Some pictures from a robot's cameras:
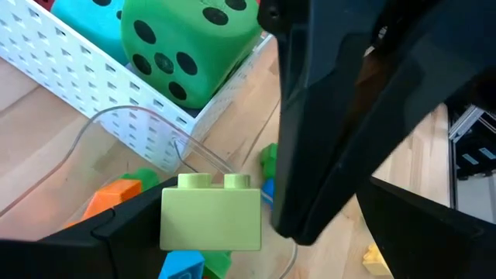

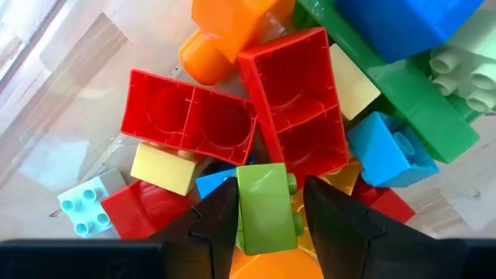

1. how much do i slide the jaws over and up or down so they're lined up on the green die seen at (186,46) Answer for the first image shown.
The offset is 2.0 in left and 2.3 in up.
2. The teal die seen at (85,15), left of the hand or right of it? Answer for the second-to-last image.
From what I can see, left.
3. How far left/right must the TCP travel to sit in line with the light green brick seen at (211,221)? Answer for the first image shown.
For the light green brick seen at (211,221): 0.9 in left.
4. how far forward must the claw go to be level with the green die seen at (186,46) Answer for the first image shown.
The green die seen at (186,46) is 2.8 in ahead.
